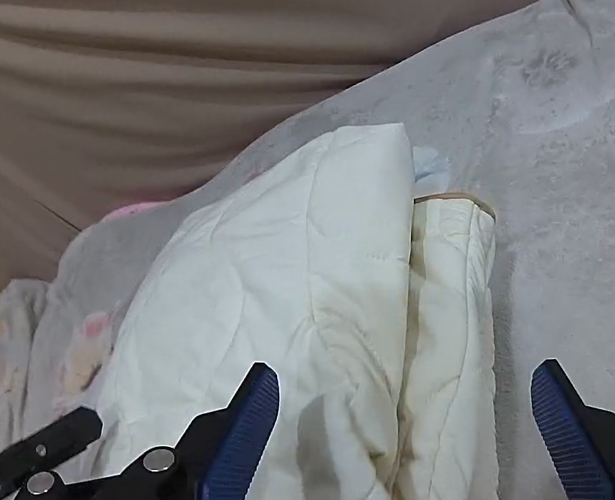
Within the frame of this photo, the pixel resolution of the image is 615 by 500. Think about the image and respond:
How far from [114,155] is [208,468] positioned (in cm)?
72.6

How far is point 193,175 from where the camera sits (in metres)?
0.73

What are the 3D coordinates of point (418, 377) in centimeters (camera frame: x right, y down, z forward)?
(4.6, 5.4, 17.9)

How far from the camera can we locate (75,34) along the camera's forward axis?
530 millimetres

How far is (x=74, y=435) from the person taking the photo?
19.3 centimetres

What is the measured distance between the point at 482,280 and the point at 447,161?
0.22m

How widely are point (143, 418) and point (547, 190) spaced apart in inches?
12.26

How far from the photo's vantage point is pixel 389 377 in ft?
0.55

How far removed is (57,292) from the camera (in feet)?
2.60

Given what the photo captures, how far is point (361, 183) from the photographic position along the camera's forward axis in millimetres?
227

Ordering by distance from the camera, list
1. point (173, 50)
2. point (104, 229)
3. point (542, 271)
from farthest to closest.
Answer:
point (104, 229)
point (173, 50)
point (542, 271)

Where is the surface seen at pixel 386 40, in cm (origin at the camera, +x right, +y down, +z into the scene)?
(9.7, -28.8, 55.7)

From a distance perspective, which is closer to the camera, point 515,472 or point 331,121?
point 515,472

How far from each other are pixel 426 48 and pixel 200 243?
0.46 m

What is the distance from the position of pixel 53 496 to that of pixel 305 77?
607 millimetres

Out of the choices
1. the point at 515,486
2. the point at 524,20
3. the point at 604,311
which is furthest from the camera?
the point at 524,20

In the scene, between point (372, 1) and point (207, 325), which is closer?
point (207, 325)

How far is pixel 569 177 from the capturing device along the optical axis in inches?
11.68

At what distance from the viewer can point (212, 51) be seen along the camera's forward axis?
1.859 ft

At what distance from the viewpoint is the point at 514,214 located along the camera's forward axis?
0.31m

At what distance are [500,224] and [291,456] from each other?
0.24 metres

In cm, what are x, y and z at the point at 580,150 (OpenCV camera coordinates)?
(21.6, -8.4, 30.5)

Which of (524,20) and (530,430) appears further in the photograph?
(524,20)
